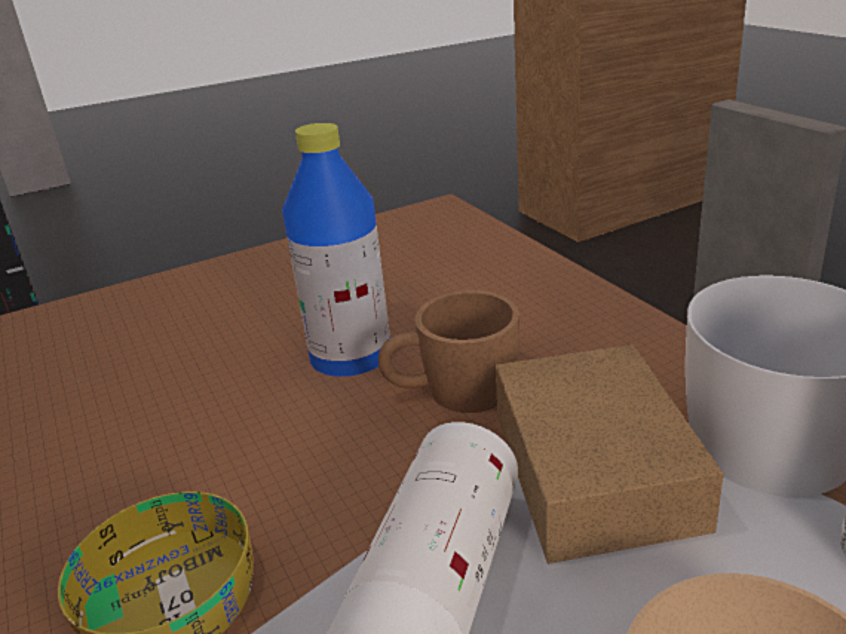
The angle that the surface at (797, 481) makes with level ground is 81°.
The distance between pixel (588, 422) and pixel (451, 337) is 0.159 metres.
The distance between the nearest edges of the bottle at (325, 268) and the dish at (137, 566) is 0.164 metres.
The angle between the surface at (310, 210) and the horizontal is 61°.
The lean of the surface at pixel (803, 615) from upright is 26°.
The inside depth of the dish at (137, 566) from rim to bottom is 0.028 metres.
